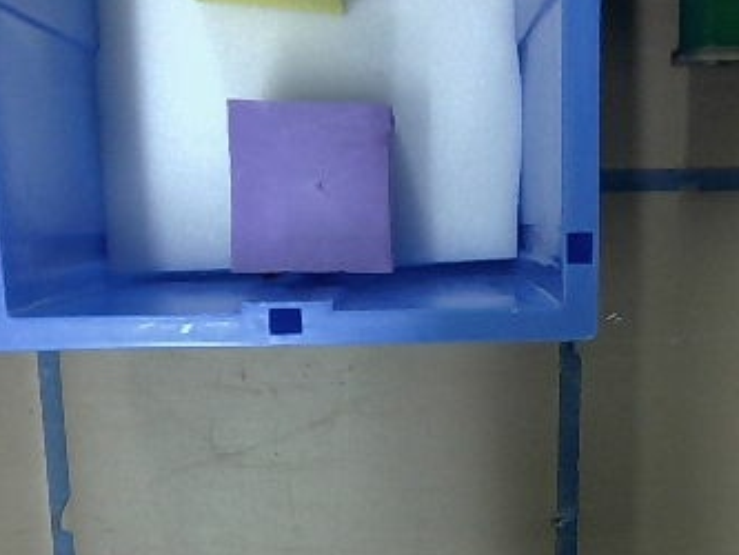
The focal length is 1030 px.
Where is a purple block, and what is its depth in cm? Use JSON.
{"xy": [311, 183], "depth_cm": 39.1}
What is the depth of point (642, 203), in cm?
46.1
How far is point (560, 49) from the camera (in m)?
0.325
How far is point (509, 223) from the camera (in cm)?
43.3
